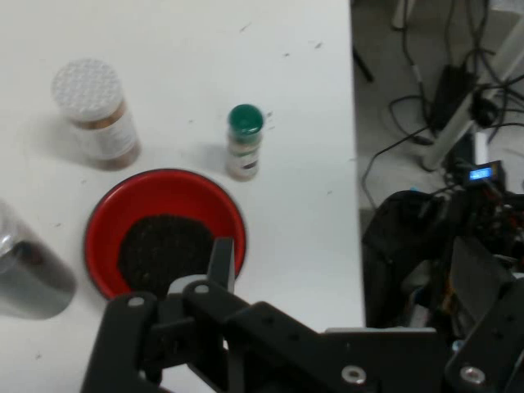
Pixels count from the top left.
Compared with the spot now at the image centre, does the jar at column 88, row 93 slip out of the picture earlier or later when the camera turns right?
Earlier
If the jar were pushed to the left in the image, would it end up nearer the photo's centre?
No
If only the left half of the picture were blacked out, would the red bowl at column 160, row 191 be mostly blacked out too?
Yes
